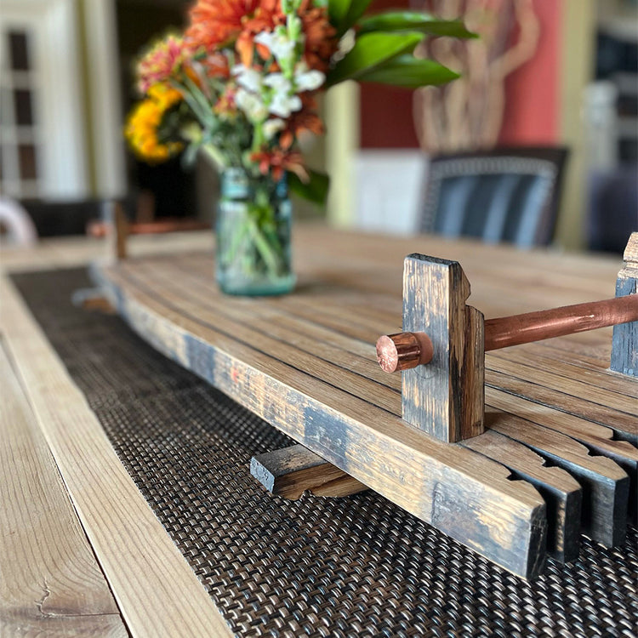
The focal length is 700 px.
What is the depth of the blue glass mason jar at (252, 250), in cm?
99.7
